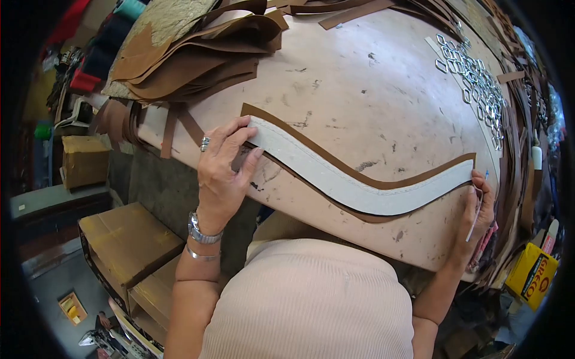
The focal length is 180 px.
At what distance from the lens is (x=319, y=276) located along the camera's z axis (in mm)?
202

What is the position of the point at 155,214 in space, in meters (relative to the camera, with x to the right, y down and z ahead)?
(-1.021, 0.244, 1.088)

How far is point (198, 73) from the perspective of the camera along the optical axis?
176 mm

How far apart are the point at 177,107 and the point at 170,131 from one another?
0.04m

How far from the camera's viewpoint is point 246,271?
0.22m

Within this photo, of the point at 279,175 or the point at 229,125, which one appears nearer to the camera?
the point at 229,125

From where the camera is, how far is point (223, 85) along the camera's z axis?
21.1 centimetres

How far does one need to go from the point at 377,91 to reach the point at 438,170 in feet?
0.46

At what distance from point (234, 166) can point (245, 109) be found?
0.07 metres

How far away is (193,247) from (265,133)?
0.627ft

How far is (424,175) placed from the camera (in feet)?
0.66

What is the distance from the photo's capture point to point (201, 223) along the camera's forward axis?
0.20 m

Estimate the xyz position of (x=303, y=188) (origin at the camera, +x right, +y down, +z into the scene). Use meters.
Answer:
(0.014, 0.009, 0.221)

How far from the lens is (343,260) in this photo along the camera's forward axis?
21.7 centimetres

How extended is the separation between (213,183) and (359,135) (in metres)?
0.17

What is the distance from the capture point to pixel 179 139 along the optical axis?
0.23 metres

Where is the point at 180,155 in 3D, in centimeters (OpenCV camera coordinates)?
(-16.3, -3.9, 23.4)

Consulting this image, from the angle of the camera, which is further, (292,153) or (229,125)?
(292,153)

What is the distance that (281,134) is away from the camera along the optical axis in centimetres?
21.4

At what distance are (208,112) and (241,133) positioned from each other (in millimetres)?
78
